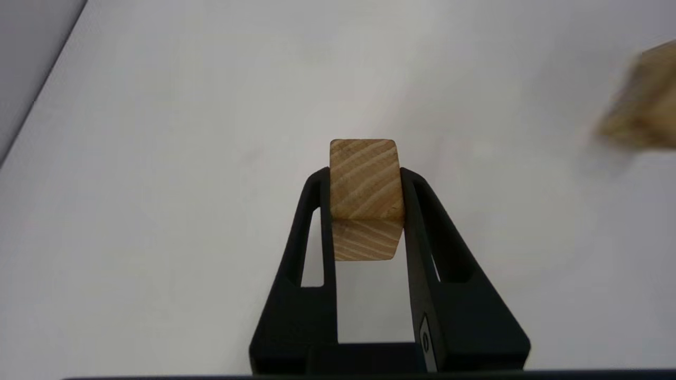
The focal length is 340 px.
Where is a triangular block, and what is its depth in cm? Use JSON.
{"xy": [366, 200], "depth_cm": 11.9}
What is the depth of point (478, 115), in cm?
23.6
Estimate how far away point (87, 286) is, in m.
0.248
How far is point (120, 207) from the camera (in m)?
0.244
